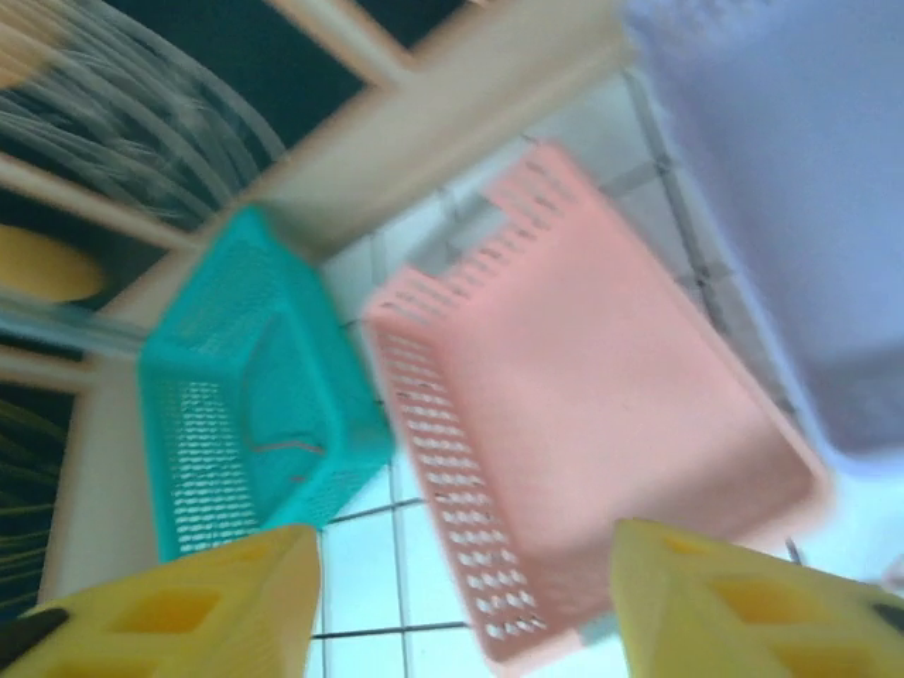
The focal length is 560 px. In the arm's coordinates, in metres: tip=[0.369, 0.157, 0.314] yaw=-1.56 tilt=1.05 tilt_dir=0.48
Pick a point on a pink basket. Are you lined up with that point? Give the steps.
Pink basket: at (567, 399)
Going straight down, the gripper lands at: (796, 573)
Offset right in the picture ≈ -0.123 m
Offset up in the picture ≈ 0.126 m
Picture right, in the arm's axes = (cos(yaw), sin(yaw)) = (cos(-1.56), sin(-1.56)) = (0.011, -1.000)
Picture up, in the arm's axes = (-sin(yaw), cos(yaw)) = (1.000, 0.011)
Move = offset right × picture right + offset up × picture up = -0.123 × (0.011, -1.000) + 0.126 × (1.000, 0.011) = (0.125, 0.124) m
New position = tip + move = (0.369, 0.157) + (0.125, 0.124) = (0.494, 0.281) m
Length of the move = √(0.125² + 0.124²) = 0.176 m
Lined up (within 0.02 m)? 0.176 ≥ 0.02, so no
